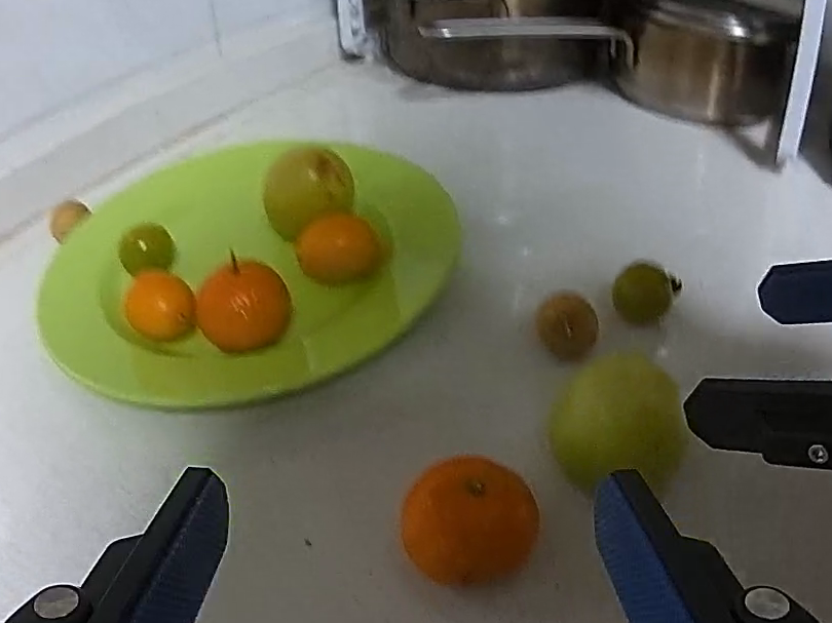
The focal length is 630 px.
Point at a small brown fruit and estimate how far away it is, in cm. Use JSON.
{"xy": [565, 323], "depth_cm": 24.8}
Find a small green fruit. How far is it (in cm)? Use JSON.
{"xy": [642, 290], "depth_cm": 26.3}
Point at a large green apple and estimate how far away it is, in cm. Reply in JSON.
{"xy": [614, 416], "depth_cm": 18.9}
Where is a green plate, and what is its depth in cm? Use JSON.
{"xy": [409, 275], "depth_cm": 28.6}
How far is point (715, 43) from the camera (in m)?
0.39
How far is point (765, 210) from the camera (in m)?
0.35
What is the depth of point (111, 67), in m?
0.40
